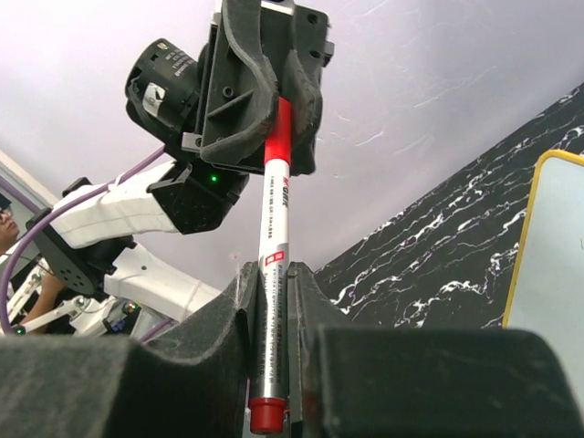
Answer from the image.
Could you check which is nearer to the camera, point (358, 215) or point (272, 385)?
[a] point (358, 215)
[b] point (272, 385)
b
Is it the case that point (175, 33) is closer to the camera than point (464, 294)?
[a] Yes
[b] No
b
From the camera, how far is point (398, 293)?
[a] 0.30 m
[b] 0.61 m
b
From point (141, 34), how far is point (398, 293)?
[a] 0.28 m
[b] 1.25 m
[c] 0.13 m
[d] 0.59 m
d
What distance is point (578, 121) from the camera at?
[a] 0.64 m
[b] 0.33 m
a
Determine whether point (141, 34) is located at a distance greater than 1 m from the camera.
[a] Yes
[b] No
b
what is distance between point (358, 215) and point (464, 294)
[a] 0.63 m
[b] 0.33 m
b
